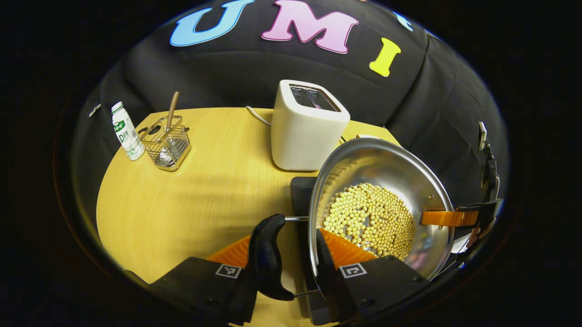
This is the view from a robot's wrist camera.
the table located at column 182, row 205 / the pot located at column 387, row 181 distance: 15.9 inches.
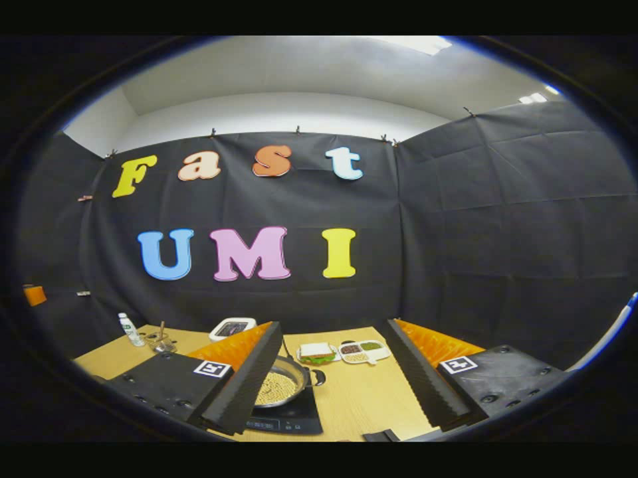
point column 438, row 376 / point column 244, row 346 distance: 4.2 inches.
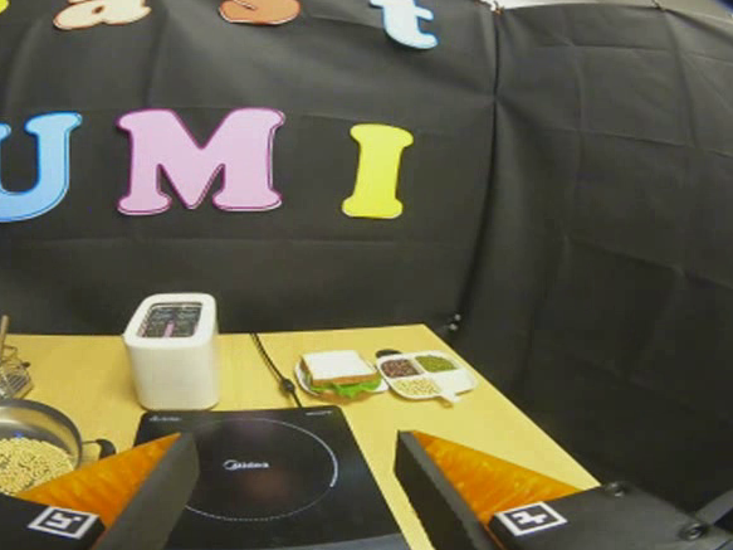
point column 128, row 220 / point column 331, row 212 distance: 18.4 inches.
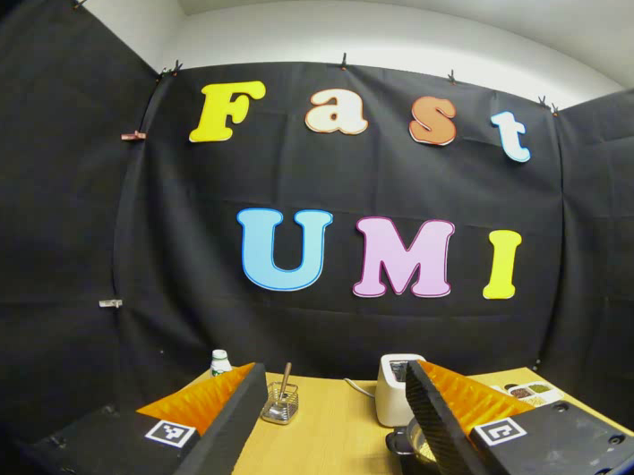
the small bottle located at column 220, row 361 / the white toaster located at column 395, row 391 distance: 17.0 inches.
